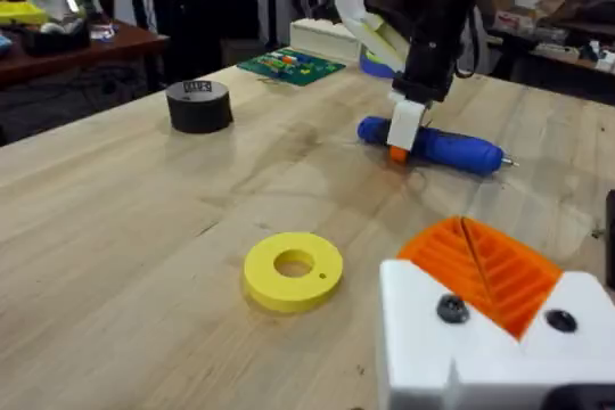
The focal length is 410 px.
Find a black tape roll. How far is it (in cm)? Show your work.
Pixel: (198, 98)
Endpoints: (170, 111), (228, 101)
Apparent size = √((228 − 170)² + (111 − 101)²) = 59 px
Actual size ≈ 7.9 cm
Distance = focal length × actual size / apparent size = 410 × 7.9 / 59 = 54.9 cm
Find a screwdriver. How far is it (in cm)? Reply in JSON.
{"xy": [459, 152], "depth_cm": 54.6}
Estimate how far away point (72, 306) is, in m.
0.330
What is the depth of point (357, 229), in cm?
44.5
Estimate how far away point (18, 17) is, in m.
1.204
